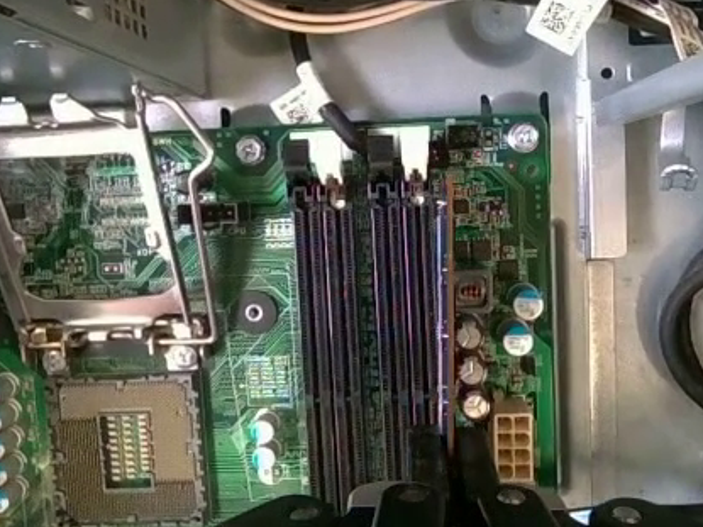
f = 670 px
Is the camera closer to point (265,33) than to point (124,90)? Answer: No
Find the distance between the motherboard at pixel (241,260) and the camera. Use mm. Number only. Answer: 184
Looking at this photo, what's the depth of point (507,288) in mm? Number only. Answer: 176
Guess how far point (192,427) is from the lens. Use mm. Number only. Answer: 188
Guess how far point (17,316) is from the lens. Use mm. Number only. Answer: 183
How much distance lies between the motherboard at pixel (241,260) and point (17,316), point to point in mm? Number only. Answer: 60
